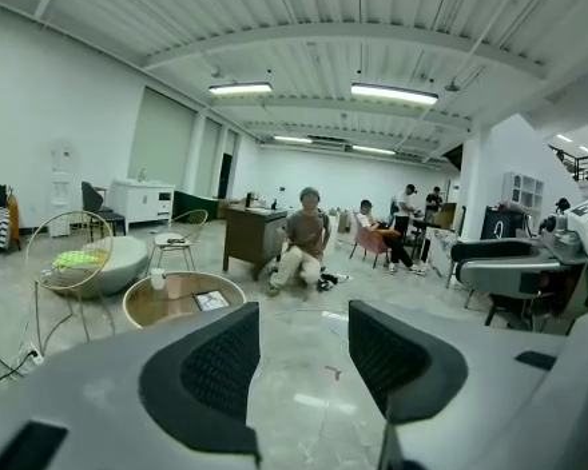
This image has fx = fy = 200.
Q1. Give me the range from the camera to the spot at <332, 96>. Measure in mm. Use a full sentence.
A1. The spot at <332, 96> is at a depth of 3103 mm.

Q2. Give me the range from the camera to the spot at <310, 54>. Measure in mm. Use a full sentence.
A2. The spot at <310, 54> is at a depth of 1980 mm.

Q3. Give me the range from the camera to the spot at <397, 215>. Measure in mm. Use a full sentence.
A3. The spot at <397, 215> is at a depth of 4207 mm.

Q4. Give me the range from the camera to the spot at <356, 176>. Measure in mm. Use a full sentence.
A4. The spot at <356, 176> is at a depth of 4896 mm.

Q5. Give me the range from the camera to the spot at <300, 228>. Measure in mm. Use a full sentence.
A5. The spot at <300, 228> is at a depth of 2116 mm.

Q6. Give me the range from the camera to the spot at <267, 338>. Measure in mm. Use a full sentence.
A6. The spot at <267, 338> is at a depth of 1385 mm.

